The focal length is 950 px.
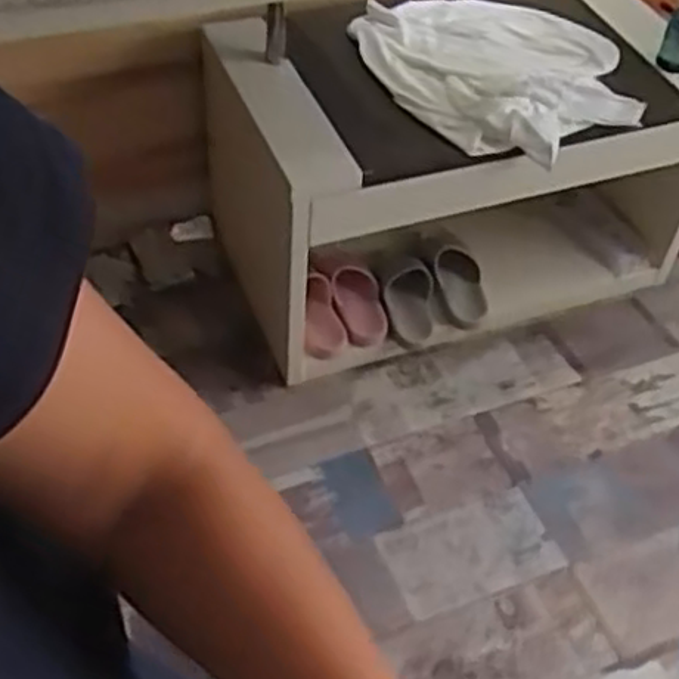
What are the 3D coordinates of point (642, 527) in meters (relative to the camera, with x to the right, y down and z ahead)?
(0.491, 0.304, 1.540)

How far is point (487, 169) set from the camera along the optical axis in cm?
150.2

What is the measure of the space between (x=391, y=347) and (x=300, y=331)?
0.211 metres

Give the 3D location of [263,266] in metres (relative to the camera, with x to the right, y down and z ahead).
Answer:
(-0.125, -0.120, 1.556)

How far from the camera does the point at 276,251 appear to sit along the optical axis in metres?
1.523

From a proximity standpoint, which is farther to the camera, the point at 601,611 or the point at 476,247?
the point at 476,247

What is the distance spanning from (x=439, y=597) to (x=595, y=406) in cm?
49.6

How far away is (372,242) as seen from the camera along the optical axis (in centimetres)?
188.6

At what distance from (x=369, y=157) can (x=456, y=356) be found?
1.532ft

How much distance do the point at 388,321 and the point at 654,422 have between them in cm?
51.6

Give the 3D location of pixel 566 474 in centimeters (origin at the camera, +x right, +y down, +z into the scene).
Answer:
(38.7, 23.0, 162.4)

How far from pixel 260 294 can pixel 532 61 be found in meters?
0.606

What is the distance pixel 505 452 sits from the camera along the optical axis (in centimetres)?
165.4

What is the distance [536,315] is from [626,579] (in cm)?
55.7

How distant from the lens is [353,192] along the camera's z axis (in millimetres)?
1416

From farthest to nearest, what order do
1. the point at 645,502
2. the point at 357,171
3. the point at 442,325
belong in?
1. the point at 442,325
2. the point at 645,502
3. the point at 357,171

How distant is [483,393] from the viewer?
5.645 feet

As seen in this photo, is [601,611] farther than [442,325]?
No

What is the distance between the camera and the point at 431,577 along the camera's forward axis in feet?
4.902

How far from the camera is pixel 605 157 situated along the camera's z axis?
159.9cm

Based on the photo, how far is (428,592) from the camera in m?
1.472

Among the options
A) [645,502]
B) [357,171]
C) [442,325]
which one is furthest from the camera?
[442,325]

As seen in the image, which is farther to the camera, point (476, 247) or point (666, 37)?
point (476, 247)
